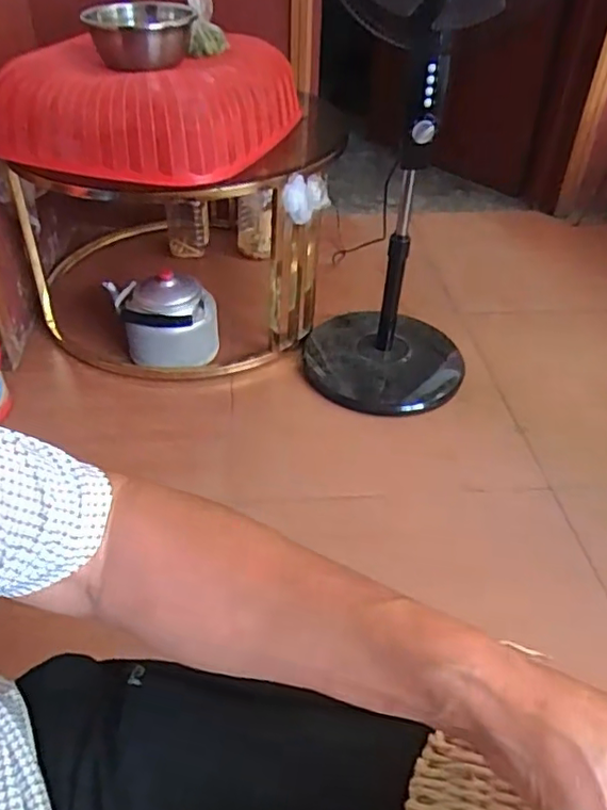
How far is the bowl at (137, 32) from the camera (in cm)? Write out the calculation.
Endpoints: (79, 18), (194, 18)
Physical span: about 22.2 cm
Span in pixels = 194 - 79 = 115 px
Focal length: about 620 px
Distance = focal length * physical span / span in pixels = 620 * 22.2 / 115 = 119.7 cm
